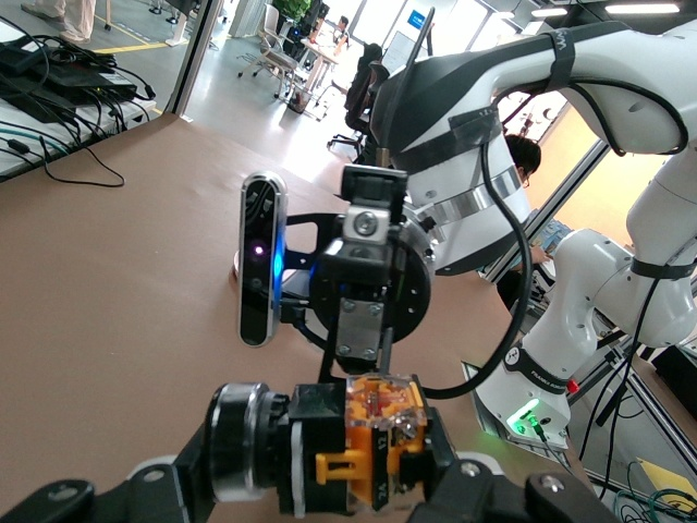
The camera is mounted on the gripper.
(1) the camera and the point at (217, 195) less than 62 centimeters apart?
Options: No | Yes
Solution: No
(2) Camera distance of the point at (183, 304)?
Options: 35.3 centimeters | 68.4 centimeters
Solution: 68.4 centimeters
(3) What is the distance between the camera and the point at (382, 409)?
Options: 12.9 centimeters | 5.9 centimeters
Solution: 12.9 centimeters
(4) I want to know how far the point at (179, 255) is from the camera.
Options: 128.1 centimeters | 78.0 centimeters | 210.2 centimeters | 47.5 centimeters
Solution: 78.0 centimeters
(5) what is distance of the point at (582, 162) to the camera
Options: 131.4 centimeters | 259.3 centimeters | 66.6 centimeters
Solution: 131.4 centimeters
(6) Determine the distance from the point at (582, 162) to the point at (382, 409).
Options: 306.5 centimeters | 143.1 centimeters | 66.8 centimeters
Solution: 143.1 centimeters
